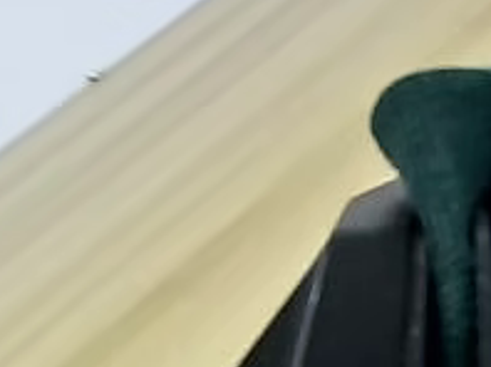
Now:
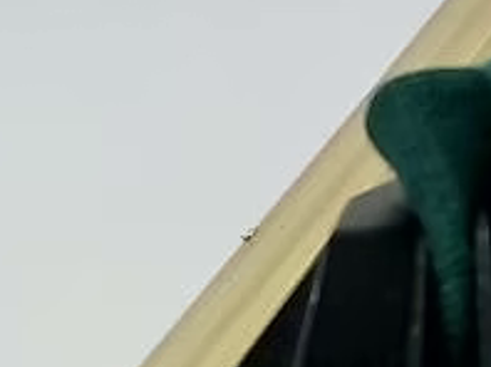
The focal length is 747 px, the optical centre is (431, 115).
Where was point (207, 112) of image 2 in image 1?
out of view
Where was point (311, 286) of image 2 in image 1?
on the gripper
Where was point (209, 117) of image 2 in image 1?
out of view
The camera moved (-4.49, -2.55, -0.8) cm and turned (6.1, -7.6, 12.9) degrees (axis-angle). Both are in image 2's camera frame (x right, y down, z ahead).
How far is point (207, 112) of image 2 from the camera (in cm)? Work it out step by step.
In image 1: out of view, so can't triangulate
Depth ≈ 79.7 cm
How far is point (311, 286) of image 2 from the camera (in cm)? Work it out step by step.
In image 1: it moves with the camera, so can't triangulate
Depth ≈ 6.8 cm
